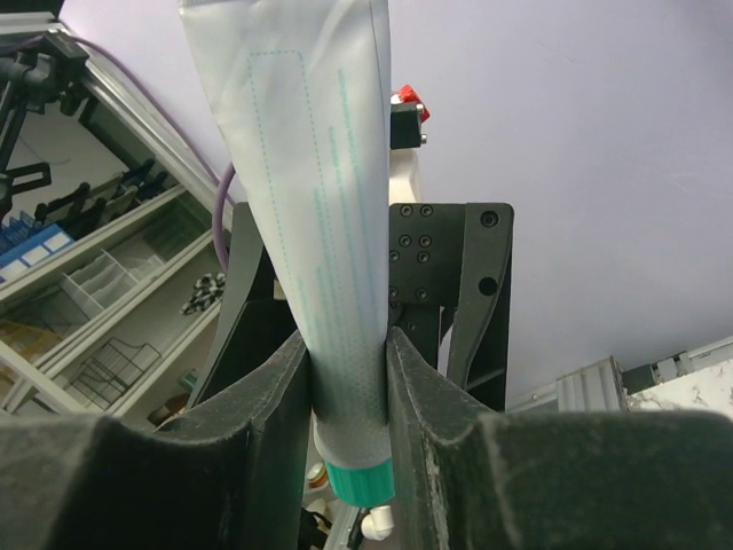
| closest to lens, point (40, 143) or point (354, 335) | point (354, 335) |
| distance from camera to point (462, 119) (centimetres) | 55.1 |
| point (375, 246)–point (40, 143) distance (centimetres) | 296.5 |
